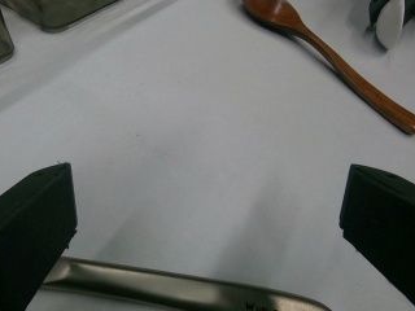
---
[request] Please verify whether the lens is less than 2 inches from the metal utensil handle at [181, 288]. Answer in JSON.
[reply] {"result": false}
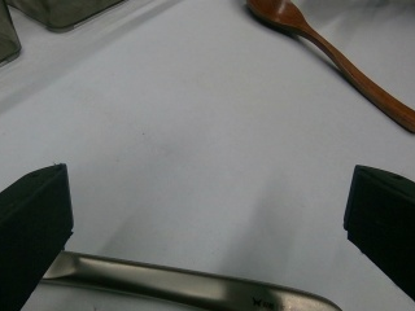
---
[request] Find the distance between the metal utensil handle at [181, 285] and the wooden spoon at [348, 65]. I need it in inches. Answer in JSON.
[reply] {"result_in": 7.7}
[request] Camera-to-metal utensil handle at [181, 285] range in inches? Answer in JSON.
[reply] {"result_in": 4.2}
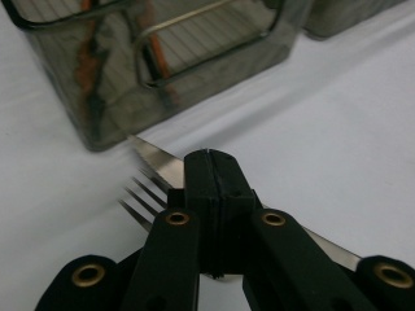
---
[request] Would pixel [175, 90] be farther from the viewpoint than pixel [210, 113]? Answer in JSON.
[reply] {"result": false}
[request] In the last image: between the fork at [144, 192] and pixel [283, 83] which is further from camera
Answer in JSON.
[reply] {"result": "pixel [283, 83]"}
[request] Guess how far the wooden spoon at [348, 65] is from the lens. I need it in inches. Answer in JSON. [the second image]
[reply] {"result_in": 8.5}
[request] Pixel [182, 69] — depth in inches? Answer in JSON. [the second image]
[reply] {"result_in": 7.4}
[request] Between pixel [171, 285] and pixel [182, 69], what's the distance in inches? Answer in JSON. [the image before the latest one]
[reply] {"result_in": 5.4}
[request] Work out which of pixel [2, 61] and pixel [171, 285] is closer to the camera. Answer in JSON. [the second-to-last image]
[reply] {"result": "pixel [171, 285]"}
